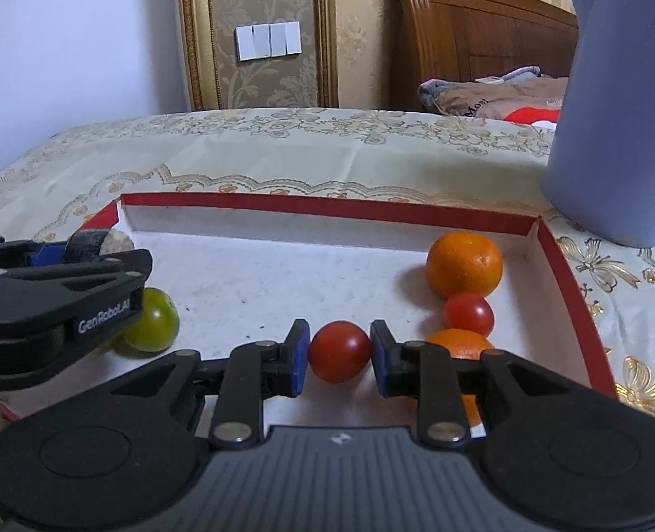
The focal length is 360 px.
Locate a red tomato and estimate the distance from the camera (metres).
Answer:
[338, 351], 0.126 metres

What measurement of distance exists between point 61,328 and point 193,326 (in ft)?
0.372

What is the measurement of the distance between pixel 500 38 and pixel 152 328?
148.3 cm

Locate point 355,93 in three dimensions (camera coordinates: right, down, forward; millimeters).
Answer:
(84, -528, 1026)

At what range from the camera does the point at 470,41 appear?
1016mm

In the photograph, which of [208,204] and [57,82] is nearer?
[208,204]

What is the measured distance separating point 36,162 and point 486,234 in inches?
26.88

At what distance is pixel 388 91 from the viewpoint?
1.090 m

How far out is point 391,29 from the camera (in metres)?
0.967

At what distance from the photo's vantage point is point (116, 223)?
254mm

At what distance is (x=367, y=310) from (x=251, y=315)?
0.065 metres

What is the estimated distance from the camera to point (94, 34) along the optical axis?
0.617 metres

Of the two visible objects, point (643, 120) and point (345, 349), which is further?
point (643, 120)

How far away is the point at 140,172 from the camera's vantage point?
0.378 m

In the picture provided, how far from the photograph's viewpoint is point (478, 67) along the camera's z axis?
1071 mm

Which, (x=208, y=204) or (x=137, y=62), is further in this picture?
(x=137, y=62)

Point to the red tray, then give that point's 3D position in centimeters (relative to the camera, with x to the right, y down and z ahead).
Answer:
(330, 213), at (0.2, -3.4, 23.6)

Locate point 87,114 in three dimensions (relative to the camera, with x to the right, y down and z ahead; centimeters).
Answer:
(-61.4, -36.8, 71.8)

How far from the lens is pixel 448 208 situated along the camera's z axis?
0.219 meters
